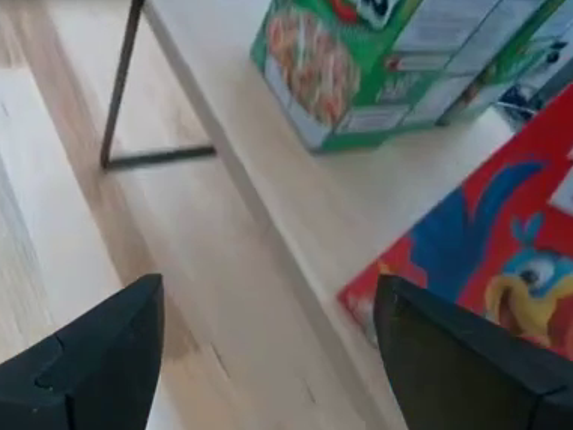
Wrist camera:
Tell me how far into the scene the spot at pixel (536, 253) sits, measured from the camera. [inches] 4.9 in
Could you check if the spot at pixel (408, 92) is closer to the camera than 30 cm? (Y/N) Y
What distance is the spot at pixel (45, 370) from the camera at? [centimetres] 6.0 cm
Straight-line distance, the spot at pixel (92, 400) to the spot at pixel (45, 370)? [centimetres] 0.7 cm
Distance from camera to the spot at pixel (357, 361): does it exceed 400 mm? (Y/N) N
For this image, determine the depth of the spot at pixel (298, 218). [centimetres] 19.5 cm
